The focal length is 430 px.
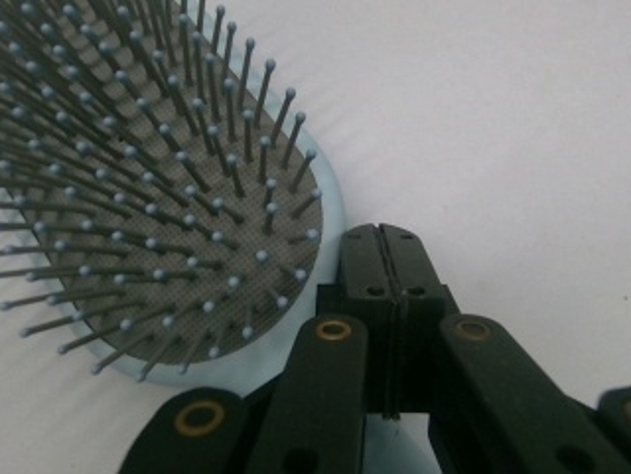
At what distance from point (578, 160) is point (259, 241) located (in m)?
0.095

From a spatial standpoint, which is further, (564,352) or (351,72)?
(351,72)

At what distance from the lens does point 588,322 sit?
0.359ft

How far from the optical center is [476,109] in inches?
4.93

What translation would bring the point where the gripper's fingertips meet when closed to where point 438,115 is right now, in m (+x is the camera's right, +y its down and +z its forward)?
(0.022, -0.043, 0.012)

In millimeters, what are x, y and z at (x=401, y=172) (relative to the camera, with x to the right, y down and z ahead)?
(24, -18, 121)

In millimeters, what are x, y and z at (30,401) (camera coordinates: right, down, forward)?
(-72, 42, 110)

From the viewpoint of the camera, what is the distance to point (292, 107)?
0.417ft

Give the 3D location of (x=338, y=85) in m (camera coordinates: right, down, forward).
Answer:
(0.007, -0.045, 0.128)

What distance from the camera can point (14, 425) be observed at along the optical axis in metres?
0.109

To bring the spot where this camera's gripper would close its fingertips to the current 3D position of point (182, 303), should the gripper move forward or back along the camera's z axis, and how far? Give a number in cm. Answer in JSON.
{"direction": "back", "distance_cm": 2.1}

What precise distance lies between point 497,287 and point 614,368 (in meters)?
0.035

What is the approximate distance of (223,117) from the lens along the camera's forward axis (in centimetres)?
9.6

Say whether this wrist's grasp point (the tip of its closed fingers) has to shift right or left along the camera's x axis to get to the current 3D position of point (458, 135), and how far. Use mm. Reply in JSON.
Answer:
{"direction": "right", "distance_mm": 28}

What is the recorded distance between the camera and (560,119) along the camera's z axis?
0.124m

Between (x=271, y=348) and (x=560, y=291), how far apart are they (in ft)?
0.256

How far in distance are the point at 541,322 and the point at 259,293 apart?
0.074 meters

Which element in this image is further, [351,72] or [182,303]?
[351,72]

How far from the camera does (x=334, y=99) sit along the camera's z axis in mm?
127

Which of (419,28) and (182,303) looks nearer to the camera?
(182,303)

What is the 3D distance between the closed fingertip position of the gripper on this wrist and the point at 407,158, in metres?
0.034

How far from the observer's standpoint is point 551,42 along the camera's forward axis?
0.427 ft

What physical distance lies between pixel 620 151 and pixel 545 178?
25mm

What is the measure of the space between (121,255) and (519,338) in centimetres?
9.8

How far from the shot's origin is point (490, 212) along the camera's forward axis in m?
0.117
